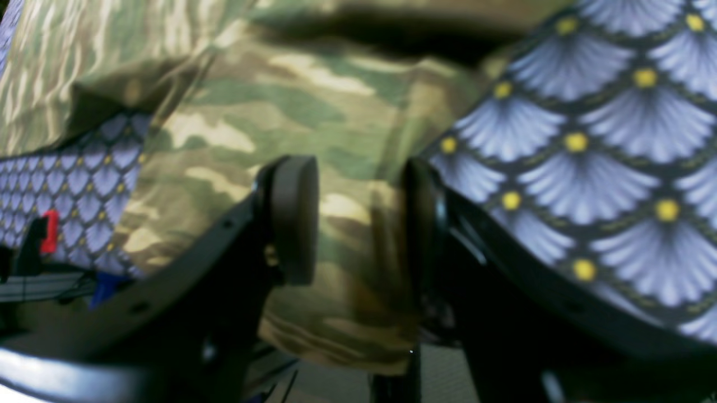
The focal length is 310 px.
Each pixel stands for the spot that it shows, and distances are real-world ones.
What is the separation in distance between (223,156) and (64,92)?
0.232 meters

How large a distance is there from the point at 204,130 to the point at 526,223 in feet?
0.521

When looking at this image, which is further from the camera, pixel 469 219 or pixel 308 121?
pixel 308 121

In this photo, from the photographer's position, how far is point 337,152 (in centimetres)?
12.8

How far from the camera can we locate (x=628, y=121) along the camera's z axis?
0.287 ft

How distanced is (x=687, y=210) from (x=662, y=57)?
0.144 feet

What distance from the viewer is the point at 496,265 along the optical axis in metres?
0.066

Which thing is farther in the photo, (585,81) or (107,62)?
(107,62)

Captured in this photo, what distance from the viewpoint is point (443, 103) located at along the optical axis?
11.3cm

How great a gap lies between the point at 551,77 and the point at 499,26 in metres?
0.024

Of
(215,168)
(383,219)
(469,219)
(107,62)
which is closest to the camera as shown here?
(469,219)

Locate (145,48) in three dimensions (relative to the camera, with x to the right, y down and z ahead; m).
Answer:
(-0.146, -0.105, 0.207)

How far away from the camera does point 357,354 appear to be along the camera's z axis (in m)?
0.121

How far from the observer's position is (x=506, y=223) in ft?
0.319

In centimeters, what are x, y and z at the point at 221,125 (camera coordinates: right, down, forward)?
(-7.2, -4.0, 16.1)

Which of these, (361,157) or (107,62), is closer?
(361,157)

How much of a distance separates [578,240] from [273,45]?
0.501 feet

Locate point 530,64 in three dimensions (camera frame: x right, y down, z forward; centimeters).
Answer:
(5.6, -4.5, 10.0)

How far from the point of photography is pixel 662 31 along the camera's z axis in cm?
8.6

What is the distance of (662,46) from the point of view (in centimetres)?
8.6

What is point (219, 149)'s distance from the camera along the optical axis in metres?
0.158

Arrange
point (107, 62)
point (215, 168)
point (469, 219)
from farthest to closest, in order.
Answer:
1. point (107, 62)
2. point (215, 168)
3. point (469, 219)

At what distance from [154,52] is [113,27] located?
0.069 meters
